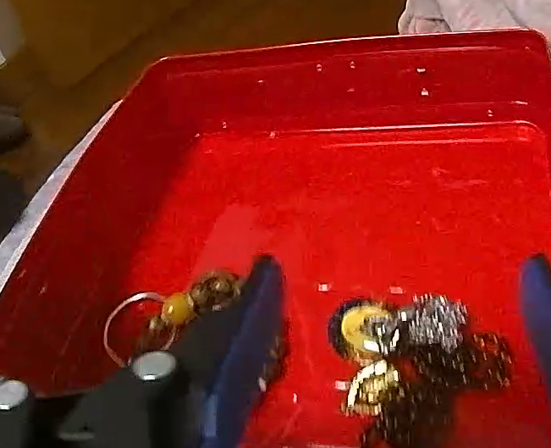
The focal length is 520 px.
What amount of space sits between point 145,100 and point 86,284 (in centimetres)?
12.0

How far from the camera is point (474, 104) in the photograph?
0.928ft

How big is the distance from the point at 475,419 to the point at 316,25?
1393 millimetres

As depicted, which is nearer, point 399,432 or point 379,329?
point 399,432

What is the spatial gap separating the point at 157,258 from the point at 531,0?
1.717 feet

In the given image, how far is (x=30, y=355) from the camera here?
23.0 cm

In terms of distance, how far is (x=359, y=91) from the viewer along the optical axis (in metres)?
0.301

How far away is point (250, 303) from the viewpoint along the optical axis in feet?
0.332

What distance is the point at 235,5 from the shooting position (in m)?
1.645

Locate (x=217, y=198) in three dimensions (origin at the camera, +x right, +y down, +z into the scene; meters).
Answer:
(-0.036, -0.015, 0.324)

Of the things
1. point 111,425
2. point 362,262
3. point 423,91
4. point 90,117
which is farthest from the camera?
point 90,117

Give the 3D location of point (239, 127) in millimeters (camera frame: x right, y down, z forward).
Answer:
(-25, -64, 349)

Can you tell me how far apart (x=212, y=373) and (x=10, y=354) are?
183 mm

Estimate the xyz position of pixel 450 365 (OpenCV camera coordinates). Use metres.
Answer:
(0.068, 0.060, 0.200)

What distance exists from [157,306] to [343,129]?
0.158m

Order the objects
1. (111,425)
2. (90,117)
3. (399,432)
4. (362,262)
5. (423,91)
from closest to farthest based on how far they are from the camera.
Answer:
(111,425), (399,432), (362,262), (423,91), (90,117)

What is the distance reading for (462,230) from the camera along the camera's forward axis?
0.830 ft

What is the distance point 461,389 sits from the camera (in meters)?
0.196

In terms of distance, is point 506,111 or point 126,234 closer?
point 506,111

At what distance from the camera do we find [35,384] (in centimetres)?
22.9

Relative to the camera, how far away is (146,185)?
0.322 meters

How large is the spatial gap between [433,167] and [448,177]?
0.012 meters

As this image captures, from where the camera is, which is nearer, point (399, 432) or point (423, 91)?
point (399, 432)
